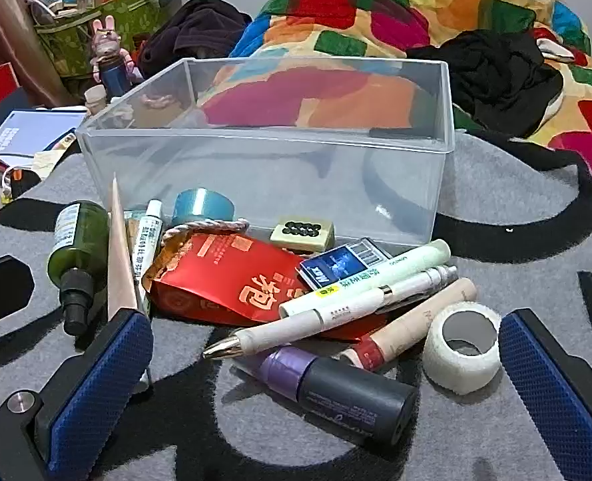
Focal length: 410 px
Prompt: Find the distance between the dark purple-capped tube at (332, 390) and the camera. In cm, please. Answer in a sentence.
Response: In this image, the depth of the dark purple-capped tube at (332, 390) is roughly 15.7 cm.

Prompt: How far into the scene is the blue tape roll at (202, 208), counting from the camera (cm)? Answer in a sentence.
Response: The camera depth at the blue tape roll at (202, 208) is 24.3 cm.

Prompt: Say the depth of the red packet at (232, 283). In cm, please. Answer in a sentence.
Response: Looking through the camera, the red packet at (232, 283) is about 21.8 cm away.

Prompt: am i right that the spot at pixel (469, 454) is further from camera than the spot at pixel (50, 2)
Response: No

